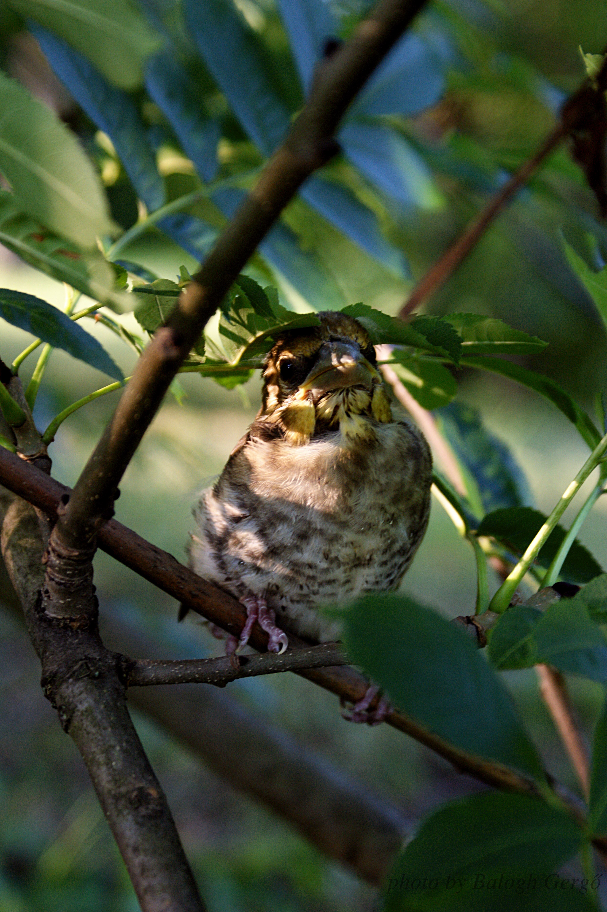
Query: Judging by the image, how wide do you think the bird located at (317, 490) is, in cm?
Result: Approx. 7.1 cm
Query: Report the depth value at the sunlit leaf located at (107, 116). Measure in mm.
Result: Approx. 402 mm
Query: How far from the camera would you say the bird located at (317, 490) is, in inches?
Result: Approx. 15.7 in
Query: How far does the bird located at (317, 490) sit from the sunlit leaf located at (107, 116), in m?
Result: Approx. 0.145 m
